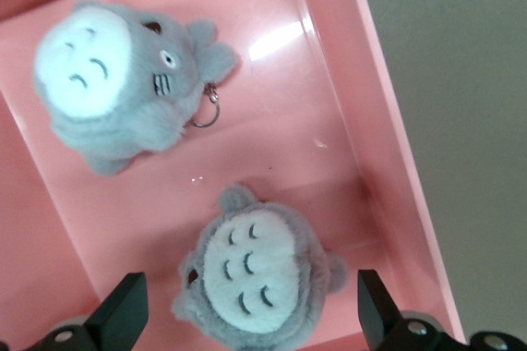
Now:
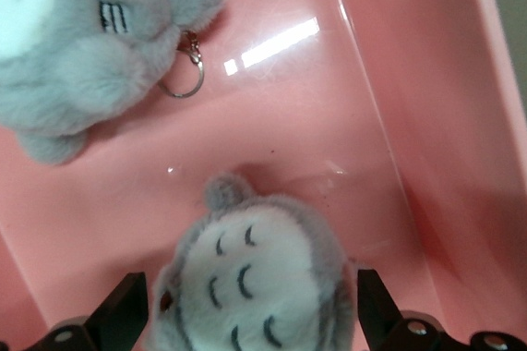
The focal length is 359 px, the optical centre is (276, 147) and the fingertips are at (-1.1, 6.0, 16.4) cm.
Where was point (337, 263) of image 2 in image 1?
[313, 251]
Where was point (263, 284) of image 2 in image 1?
[260, 265]
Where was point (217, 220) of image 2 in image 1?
[229, 220]
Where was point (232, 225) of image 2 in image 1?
[239, 224]
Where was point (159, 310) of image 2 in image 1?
[187, 282]
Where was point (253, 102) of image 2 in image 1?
[255, 131]
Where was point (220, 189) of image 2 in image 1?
[231, 197]
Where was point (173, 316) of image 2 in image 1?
[199, 286]
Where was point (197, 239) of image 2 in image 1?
[215, 233]
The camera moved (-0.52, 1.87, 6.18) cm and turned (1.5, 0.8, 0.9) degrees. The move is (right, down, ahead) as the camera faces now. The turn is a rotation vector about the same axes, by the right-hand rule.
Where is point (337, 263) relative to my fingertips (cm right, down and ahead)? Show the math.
Match in image 1: (313, 251)
Lens distortion: small
Without the rotation = (313, 251) rotated by (-1.5, -0.8, -0.9) degrees = (310, 261)
Shift in x = 310 - 337 = -27 px
Pixels from centre = 310 - 276 = 34 px
Depth = (focal length * move right - pixels from centre * move ahead) / shift = (359 * (-0.52) - 34 * 6.18) / (-27) = (-186.68 - 210.12) / (-27) = -396.8 / (-27) = 14.7 cm
Right of the camera = (x - centre x) * depth / focal length = (337 - 276) * 14.7 / 359 = 2.5 cm
Down from the camera = (y - centre y) * depth / focal length = (263 - 147) * 14.7 / 359 = 4.7 cm
From the fingertips = (right, down, depth) - fingertips = (2.5, 4.7, 14.7) - (-1.1, 6.0, 16.4) = (3.6, -1.3, -1.7) cm
Is that point where the fingertips would close? maybe
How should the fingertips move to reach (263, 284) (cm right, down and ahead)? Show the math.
Match in image 1: (260, 265)
Lens distortion: small
Without the rotation = (260, 265) rotated by (-1.5, -0.8, -0.9) degrees = (257, 276)
Shift in y = 276 - 284 = -8 px, too small to triangulate
Depth ~ 13.5 cm
Right of the camera = (x - centre x) * depth / focal length = (263 - 276) * 13.5 / 359 = -0.5 cm
Down from the camera = (y - centre y) * depth / focal length = (284 - 147) * 13.5 / 359 = 5.2 cm
From the fingertips = (right, down, depth) - fingertips = (-0.5, 5.2, 13.5) - (-1.1, 6.0, 16.4) = (0.6, -0.8, -2.9) cm
Is that point where the fingertips would close? maybe
